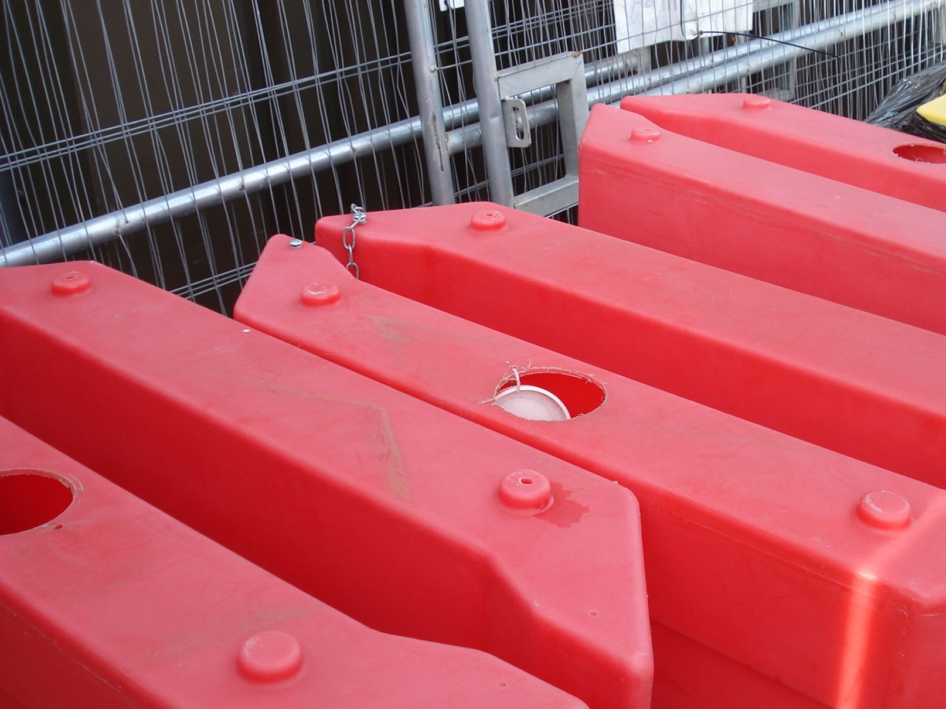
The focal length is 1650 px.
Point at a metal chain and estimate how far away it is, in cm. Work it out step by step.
Position in the image: (351, 238)
Endpoints: (350, 271), (357, 205)
Size in the image = √((357 - 350)² + (271 - 205)²) = 66 px
Physical size ≈ 10.6 cm
Depth = focal length · physical size / size in the image = 1650 · 10.6 / 66 = 265.0 cm
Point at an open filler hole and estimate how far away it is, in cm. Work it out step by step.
Position in the image: (549, 394)
Endpoints: (493, 395), (605, 394)
Size in the image = √((605 - 493)² + (395 - 394)²) = 112 px
Physical size ≈ 15.4 cm
Depth = focal length · physical size / size in the image = 1650 · 15.4 / 112 = 226.9 cm
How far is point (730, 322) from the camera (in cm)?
235.3
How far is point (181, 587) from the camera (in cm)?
191.8
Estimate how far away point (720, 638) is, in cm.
206.8
